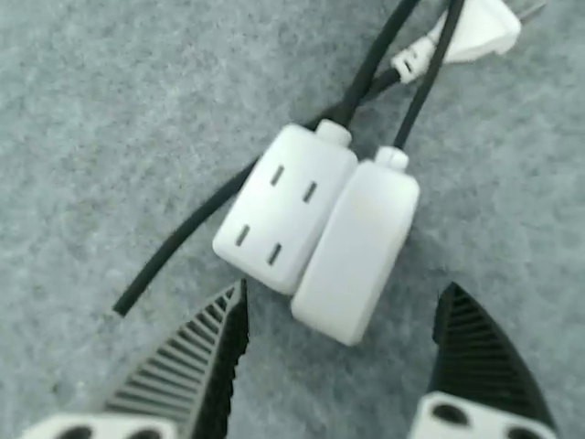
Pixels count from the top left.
Tell me the distance from the viewpoint to the surface at (136,426).
The surface at (136,426) sits about 7.5 cm away.
Tell me how far into the scene the surface at (132,185) sits, measured from the camera.
About 16.1 cm.
the depth at the surface at (213,277)?
14.7 cm.
Which of the surface at (493,286) or the surface at (51,284) is the shorter distance from the camera?
The surface at (493,286) is closer.
Say whether the surface at (332,66) is located less than 9.4 cm from the camera that shot this.
No
What distance is the surface at (72,364) from the camera at?
Roughly 15.0 cm from the viewpoint.
Estimate the true distance between the surface at (51,284) and the surface at (72,364).
My estimate is 3.0 cm.
